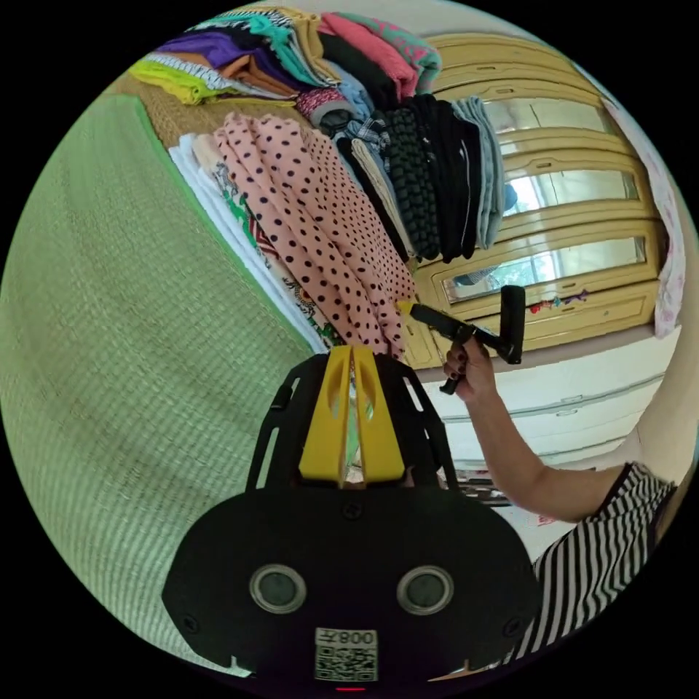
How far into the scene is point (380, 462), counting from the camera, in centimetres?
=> around 6.6 cm
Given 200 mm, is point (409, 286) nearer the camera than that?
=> no
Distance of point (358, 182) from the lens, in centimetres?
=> around 42.3 cm
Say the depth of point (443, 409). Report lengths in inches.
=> around 74.1 in
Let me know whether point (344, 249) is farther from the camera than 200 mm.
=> yes
